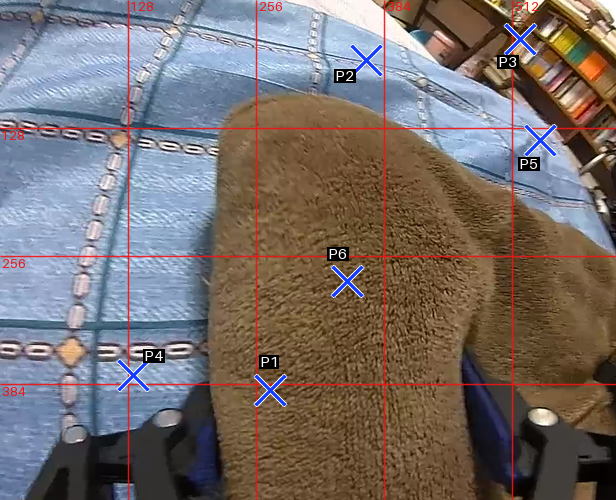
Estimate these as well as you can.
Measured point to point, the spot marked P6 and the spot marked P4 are 10.6 centimetres apart.
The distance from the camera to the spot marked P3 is 170.2 centimetres.
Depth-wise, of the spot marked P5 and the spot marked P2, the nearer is the spot marked P2.
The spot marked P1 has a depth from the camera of 7.7 centimetres.
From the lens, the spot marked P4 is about 13.0 centimetres away.
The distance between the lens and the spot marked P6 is 9.1 centimetres.
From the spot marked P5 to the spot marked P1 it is 63.0 centimetres.
